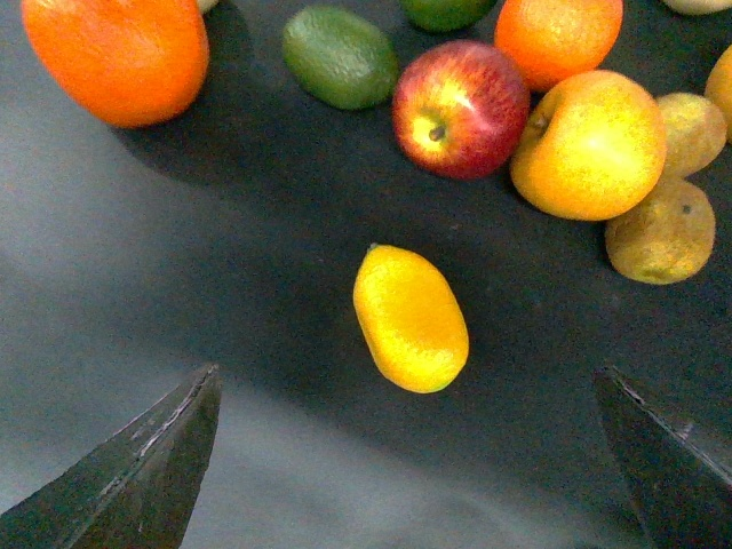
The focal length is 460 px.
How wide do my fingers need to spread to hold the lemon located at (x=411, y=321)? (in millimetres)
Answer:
50 millimetres
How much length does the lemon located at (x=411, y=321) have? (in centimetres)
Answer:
7.9 centimetres
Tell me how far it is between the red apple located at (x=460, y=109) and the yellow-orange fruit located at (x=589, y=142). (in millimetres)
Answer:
68 millimetres
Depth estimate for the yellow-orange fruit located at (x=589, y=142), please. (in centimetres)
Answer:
22.9 centimetres
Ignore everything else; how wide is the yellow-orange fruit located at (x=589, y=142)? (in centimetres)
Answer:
7.4 centimetres
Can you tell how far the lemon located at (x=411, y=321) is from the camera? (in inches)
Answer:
8.4 inches
